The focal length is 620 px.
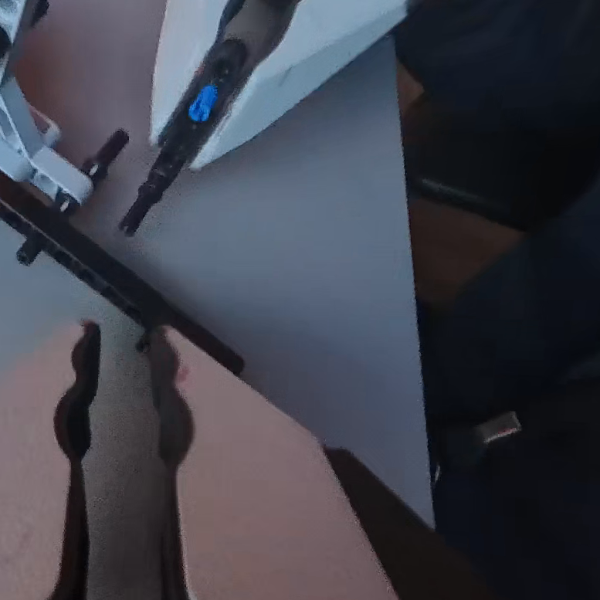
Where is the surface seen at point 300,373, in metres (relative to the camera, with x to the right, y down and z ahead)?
(-0.002, 0.024, 0.196)

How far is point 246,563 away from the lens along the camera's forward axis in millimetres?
74

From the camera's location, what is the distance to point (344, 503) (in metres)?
0.087

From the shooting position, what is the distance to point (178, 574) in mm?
70

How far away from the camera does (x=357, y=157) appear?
25.7cm

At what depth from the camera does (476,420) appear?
27.5cm

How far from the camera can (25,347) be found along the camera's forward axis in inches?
6.19

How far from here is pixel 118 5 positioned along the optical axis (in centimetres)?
24.1

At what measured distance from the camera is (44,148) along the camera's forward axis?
167 mm

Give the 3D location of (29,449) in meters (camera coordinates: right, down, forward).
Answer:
(-0.040, 0.022, 0.085)

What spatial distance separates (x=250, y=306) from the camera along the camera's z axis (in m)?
0.200
